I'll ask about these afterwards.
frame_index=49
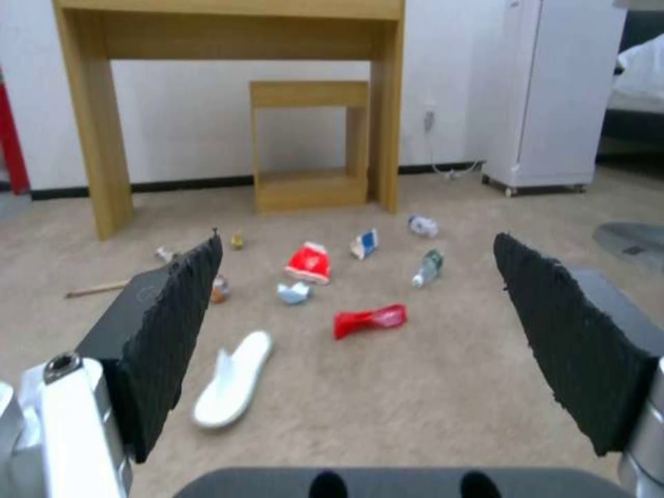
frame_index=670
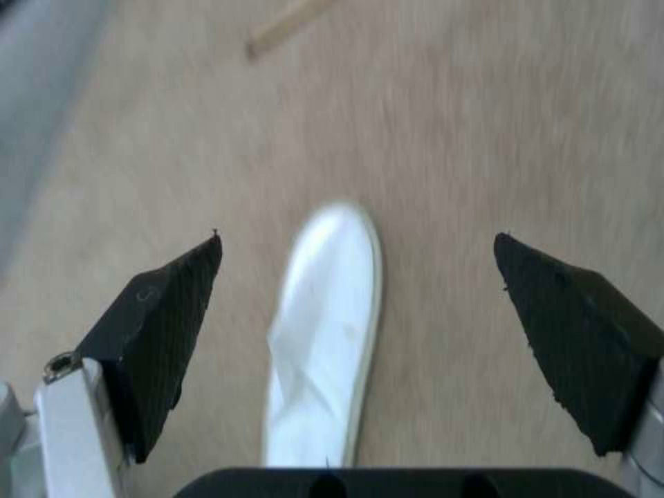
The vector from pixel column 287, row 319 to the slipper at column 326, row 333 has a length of 0.04 meters.
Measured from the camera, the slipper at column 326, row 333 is 0.28 meters away.
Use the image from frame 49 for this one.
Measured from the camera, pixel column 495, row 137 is 1.97 meters away.
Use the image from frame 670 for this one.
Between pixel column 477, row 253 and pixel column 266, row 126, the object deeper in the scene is pixel column 266, row 126.
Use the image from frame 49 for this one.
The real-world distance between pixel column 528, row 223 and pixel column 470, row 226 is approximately 0.31 meters.
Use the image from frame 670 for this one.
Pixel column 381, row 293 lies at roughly 0.29 meters from the camera.
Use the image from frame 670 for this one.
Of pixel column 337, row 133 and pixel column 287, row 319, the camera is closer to pixel column 287, row 319.
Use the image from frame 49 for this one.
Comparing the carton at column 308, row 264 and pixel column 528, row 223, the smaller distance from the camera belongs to the carton at column 308, row 264.
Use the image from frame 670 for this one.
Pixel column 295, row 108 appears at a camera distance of 0.44 meters.
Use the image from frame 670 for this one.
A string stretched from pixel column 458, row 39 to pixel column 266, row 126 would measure 0.25 meters.
